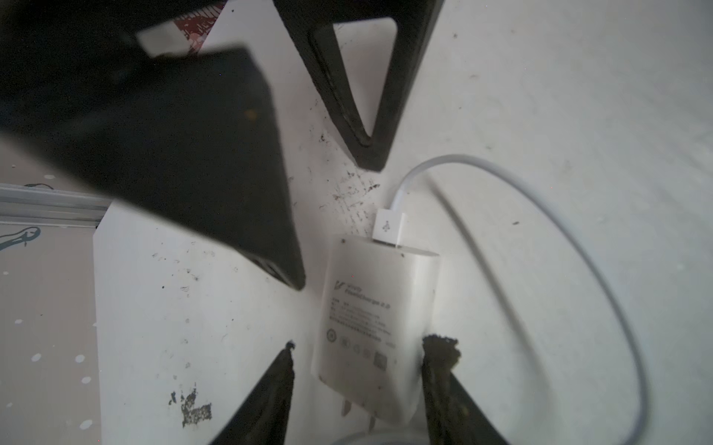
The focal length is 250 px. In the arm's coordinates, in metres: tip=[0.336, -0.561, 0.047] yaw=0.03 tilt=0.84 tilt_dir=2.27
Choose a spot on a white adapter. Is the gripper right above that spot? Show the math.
White adapter: pixel (380, 282)
Where the gripper would land: (359, 358)
Offset right in the picture ≈ 0.010 m
Offset up in the picture ≈ 0.027 m
Picture right, in the arm's axes = (cos(yaw), sin(yaw)) = (cos(0.03), sin(0.03)) = (1.000, 0.030)
Picture up, in the arm's axes = (-sin(yaw), cos(yaw)) = (-0.030, 1.000)
Move = offset right × picture right + offset up × picture up = 0.010 × (1.000, 0.030) + 0.027 × (-0.030, 1.000) = (0.009, 0.027) m
New position = tip + move = (0.336, -0.561) + (0.009, 0.027) = (0.345, -0.534) m
Distance to move = √(0.009² + 0.027²) = 0.028 m
Lined up (within 0.02 m)? 0.028 ≥ 0.02, so no
